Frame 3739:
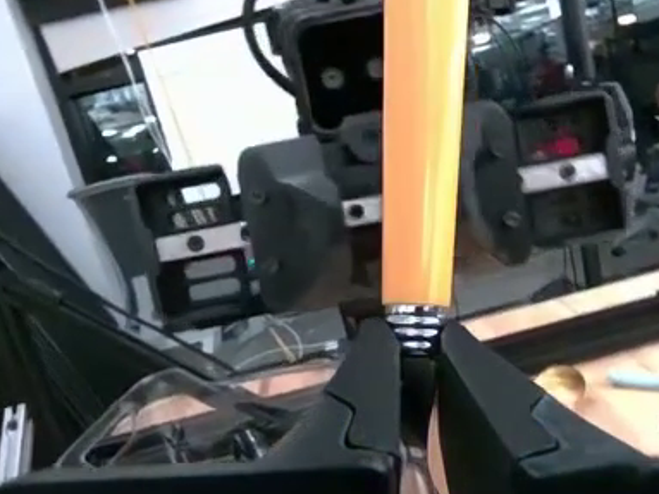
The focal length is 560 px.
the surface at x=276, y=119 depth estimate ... 3015 mm
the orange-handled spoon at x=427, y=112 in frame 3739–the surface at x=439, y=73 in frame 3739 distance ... 8 mm
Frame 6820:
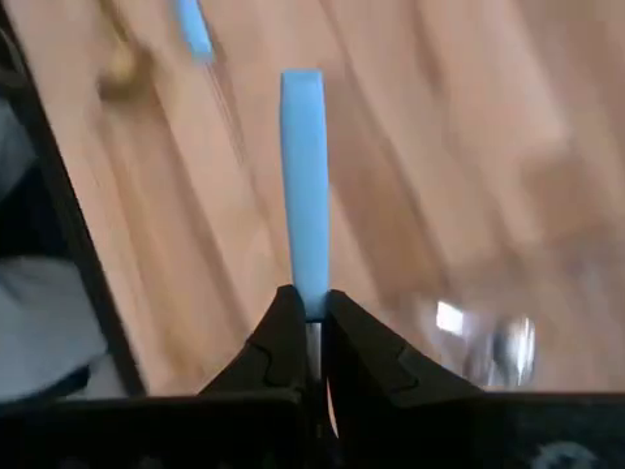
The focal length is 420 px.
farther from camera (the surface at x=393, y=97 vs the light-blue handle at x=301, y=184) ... the surface at x=393, y=97
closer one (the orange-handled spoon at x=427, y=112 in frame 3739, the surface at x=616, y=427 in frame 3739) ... the orange-handled spoon at x=427, y=112 in frame 3739
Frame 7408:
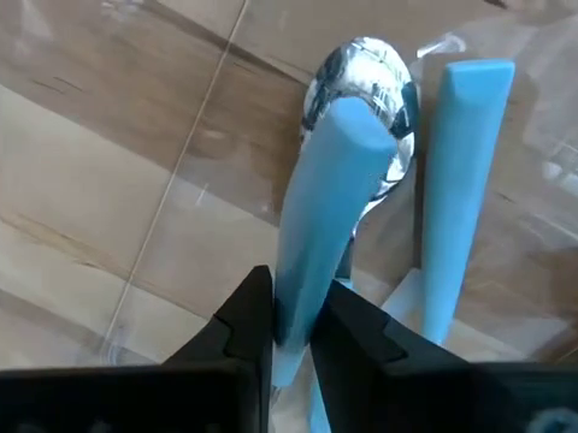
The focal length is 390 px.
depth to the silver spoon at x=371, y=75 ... 98 mm
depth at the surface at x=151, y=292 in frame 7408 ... 150 mm
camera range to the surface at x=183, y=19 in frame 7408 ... 101 mm
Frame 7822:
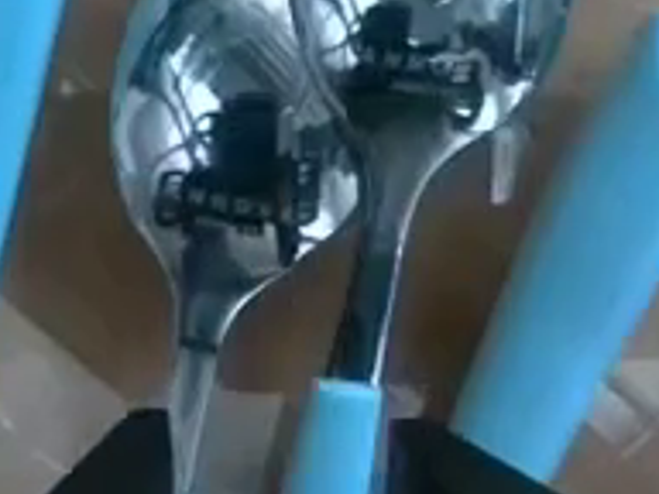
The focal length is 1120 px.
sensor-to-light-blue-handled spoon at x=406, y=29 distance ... 117 mm
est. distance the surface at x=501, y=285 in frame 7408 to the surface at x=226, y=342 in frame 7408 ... 109 mm
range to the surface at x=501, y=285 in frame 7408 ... 136 mm
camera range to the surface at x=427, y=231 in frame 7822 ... 137 mm
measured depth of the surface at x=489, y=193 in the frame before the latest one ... 119 mm
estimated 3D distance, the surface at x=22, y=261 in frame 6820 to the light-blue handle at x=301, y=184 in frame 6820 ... 700 mm
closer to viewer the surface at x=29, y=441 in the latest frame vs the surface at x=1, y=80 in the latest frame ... the surface at x=1, y=80 in the latest frame
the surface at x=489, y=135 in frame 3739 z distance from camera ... 189 mm
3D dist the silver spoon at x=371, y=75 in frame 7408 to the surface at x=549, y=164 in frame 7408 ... 59 mm
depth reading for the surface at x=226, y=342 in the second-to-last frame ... 63 mm
